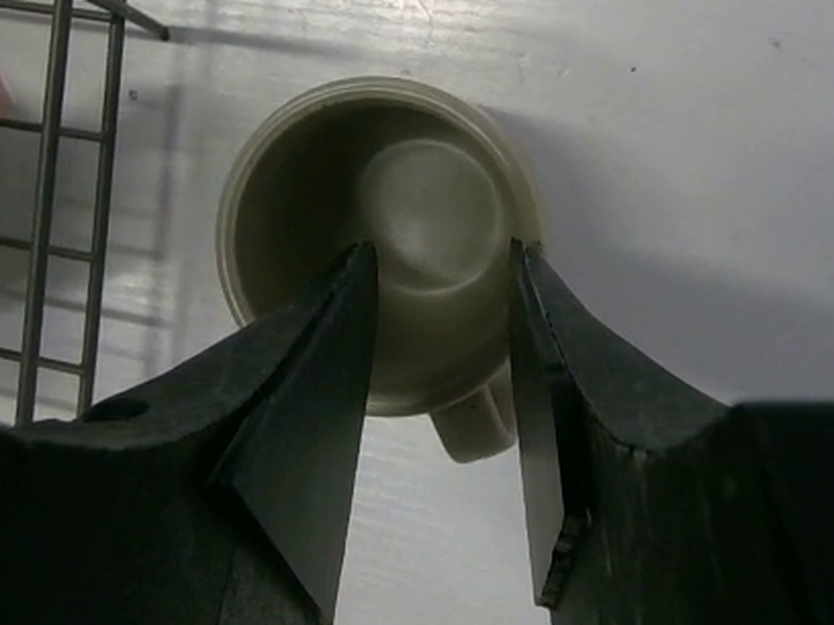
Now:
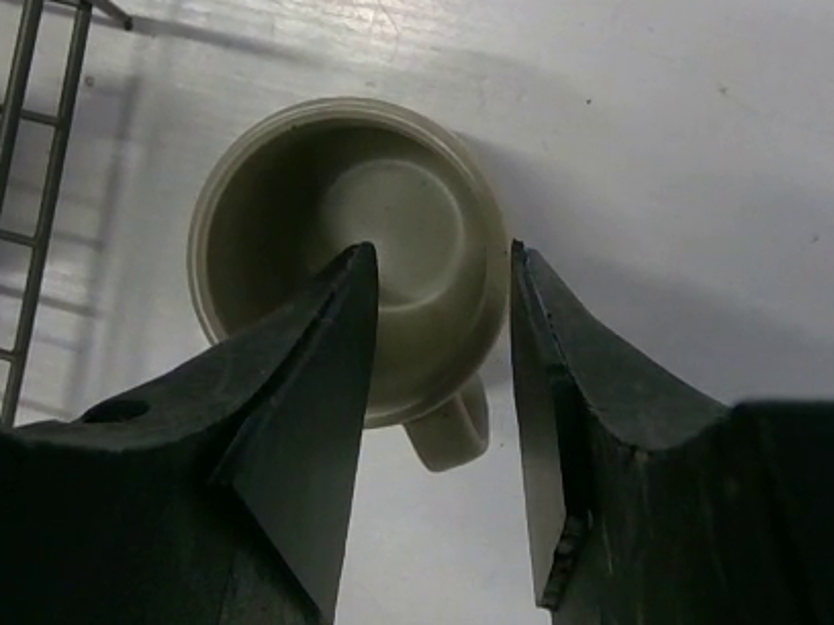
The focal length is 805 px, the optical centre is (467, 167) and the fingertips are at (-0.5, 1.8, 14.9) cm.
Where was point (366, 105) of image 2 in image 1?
[388, 84]
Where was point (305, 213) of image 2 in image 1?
[341, 196]
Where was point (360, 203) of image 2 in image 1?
[396, 184]
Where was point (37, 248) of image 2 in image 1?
[94, 262]
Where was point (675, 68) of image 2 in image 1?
[723, 25]
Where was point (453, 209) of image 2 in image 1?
[490, 188]
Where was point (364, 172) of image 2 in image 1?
[398, 153]
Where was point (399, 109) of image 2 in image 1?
[424, 87]
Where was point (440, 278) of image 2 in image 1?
[479, 259]
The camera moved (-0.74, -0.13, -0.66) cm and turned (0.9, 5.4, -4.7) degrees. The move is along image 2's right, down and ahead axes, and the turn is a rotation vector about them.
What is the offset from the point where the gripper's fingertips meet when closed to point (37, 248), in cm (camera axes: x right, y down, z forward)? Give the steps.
Same point in image 1: (94, 262)
Lens distortion: small
With the camera's turn undone = (94, 262) rotated by (-0.9, -5.4, 4.7) degrees = (-11, 244)
Shift in x = -11 - 37 = -48 px
Pixels from centre = -11 - 467 = -478 px
Depth = (focal length * move right - pixels from centre * move ahead) / shift = (805 * (-0.74) - (-478) * (-0.66)) / (-48) = (-595.7 - 315.48) / (-48) = -911.18 / (-48) = 19.0 cm
Right of the camera: about -10.3 cm
Down from the camera: about 1.9 cm
Offset = (right, down, depth) - fingertips = (-10.3, 1.9, 19.0) - (-0.5, 1.8, 14.9) = (-9.8, 0.1, 4.1) cm
Would closing now pinch that exact spot? no
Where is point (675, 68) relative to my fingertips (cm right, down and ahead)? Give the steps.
Same point in image 1: (723, 25)
Lens distortion: small
With the camera's turn undone = (723, 25) rotated by (-0.9, -5.4, 4.7) degrees = (651, 59)
Shift in x = 651 - 675 = -24 px
Pixels from centre = 651 - 467 = 184 px
Depth = (focal length * move right - pixels from centre * move ahead) / shift = (805 * (-0.74) - 184 * (-0.66)) / (-24) = (-595.7 - (-121.44)) / (-24) = -474.26 / (-24) = 19.8 cm
Right of the camera = (x - centre x) * depth / focal length = (675 - 467) * 19.8 / 805 = 5.1 cm
Down from the camera = (y - centre y) * depth / focal length = (68 - 167) * 19.8 / 805 = -2.4 cm
Offset = (right, down, depth) - fingertips = (5.1, -2.4, 19.8) - (-0.5, 1.8, 14.9) = (5.6, -4.2, 4.9) cm
Would closing now pinch that exact spot? no
